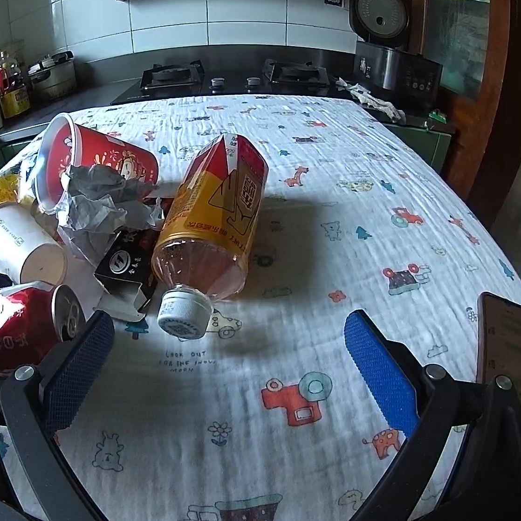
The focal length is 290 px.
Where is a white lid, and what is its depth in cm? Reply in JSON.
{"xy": [184, 313], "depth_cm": 15.3}
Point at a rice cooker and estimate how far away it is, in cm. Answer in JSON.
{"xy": [52, 76], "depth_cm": 87.1}
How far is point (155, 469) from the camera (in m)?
0.116
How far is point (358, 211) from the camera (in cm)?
28.6
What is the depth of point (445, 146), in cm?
71.7
